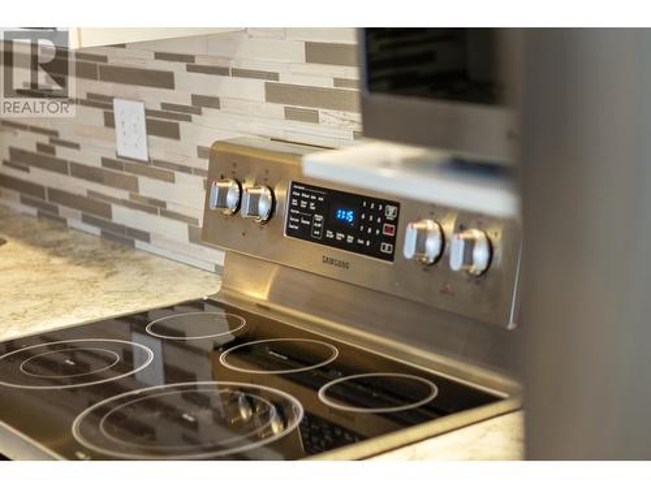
The outlet cover plate is less than 7 ft from camera, true? Answer yes or no. No
Tell me how far into the scene the cooktop control area at (x=358, y=232) sits, measured from the camera. I need it in feet. 10.1 ft
Estimate, in the real 3D scene, the distance from the outlet cover plate at (x=130, y=129) to the surface at (x=35, y=266). I need it in feet. 1.1 ft
Find the depth of the surface at (x=645, y=315). I need it in feet. 6.9 ft
What's the length of the vector from the surface at (x=376, y=340) to the cooktop control area at (x=358, y=232) (feet)? 0.6 ft
Find the distance between the surface at (x=245, y=298) and the camera. I need it in feet. 11.0 ft
quick check: the surface at (x=376, y=340) or the surface at (x=35, y=266) closer to cam? The surface at (x=376, y=340)
